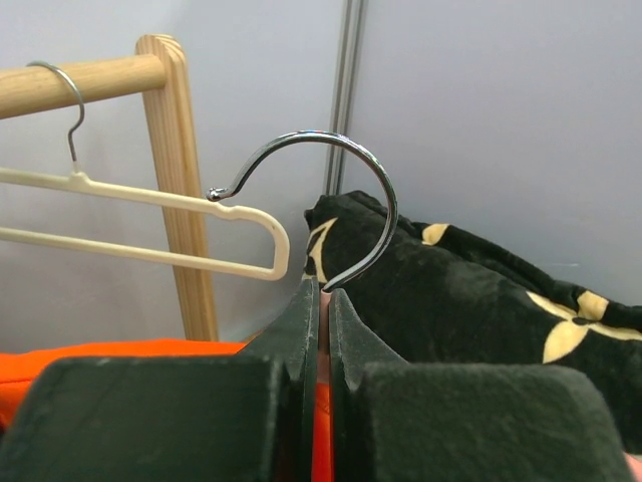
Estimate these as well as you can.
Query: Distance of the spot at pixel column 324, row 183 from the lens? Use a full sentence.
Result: The z-distance from the camera to the spot at pixel column 324, row 183 is 840 millimetres.
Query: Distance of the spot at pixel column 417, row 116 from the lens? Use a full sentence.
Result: The z-distance from the camera to the spot at pixel column 417, row 116 is 668 millimetres.
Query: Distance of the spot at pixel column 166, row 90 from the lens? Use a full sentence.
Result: The z-distance from the camera to the spot at pixel column 166, row 90 is 337 millimetres.
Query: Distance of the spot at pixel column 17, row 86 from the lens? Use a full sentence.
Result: The z-distance from the camera to the spot at pixel column 17, row 86 is 240 millimetres.
